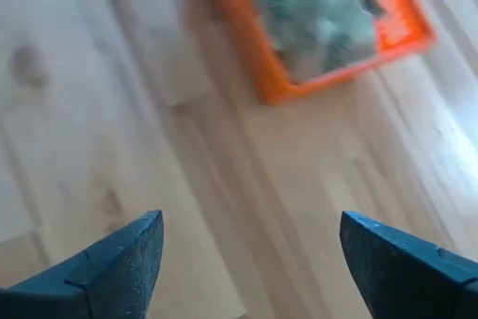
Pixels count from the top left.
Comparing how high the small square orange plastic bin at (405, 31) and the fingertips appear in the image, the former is higher.
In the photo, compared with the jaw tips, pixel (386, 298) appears lower.
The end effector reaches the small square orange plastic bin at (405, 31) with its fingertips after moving 4 inches right, 3 inches up and 5 inches forward.
